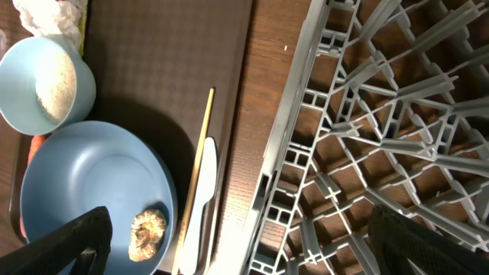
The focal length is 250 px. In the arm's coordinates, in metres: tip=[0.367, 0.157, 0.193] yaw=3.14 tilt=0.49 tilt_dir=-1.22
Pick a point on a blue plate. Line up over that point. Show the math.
Blue plate: at (95, 168)
Where the gripper would land: (267, 182)
Gap right in the picture ≈ -0.235 m
Gap up in the picture ≈ -0.001 m
Picture right, in the arm's axes = (cos(yaw), sin(yaw)) = (cos(3.14), sin(3.14)) = (-1.000, 0.002)
Picture up, in the arm's axes = (-sin(yaw), cos(yaw)) = (-0.002, -1.000)
Move = gap right * picture right + gap up * picture up = -0.235 * (-1.000, 0.002) + (-0.001) * (-0.002, -1.000) = (0.235, 0.001) m
New position = tip + move = (0.367, 0.157) + (0.235, 0.001) = (0.602, 0.158) m
Length of the move = sqrt(0.235^2 + 0.001^2) = 0.235 m
Lined up already (within 0.02 m)? 0.235 >= 0.02, so no
